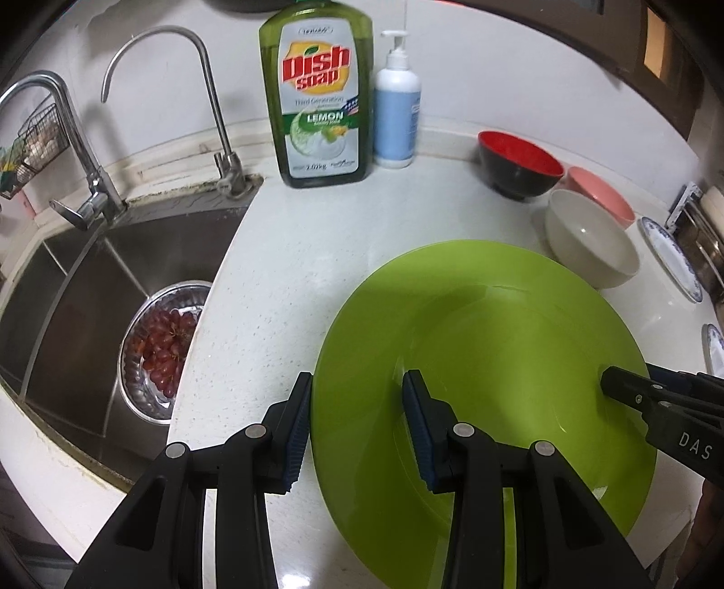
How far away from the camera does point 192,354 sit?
17.9 cm

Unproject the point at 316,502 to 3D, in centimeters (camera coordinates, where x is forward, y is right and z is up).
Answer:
(12.7, -2.4, -10.8)

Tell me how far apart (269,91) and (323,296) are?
206mm

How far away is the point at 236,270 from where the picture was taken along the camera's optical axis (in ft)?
0.74

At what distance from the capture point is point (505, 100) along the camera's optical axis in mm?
269

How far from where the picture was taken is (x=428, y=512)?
3.56 inches

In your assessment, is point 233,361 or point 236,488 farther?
point 233,361

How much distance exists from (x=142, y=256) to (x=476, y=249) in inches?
19.60

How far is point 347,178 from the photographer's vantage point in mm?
291

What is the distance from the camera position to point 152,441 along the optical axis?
0.975ft

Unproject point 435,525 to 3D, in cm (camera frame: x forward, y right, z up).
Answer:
(8.7, 3.2, -9.1)

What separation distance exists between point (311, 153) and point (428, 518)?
0.31 m

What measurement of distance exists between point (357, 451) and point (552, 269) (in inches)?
6.38

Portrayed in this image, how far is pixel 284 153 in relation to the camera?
9.91 inches

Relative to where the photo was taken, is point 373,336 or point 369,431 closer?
point 369,431

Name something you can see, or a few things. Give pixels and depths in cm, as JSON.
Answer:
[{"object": "blue pump bottle", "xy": [396, 118], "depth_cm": 26.1}, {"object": "green dish soap bottle", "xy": [316, 91], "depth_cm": 19.7}]

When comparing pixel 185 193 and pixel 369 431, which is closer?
pixel 369 431

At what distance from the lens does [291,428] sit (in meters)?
0.08
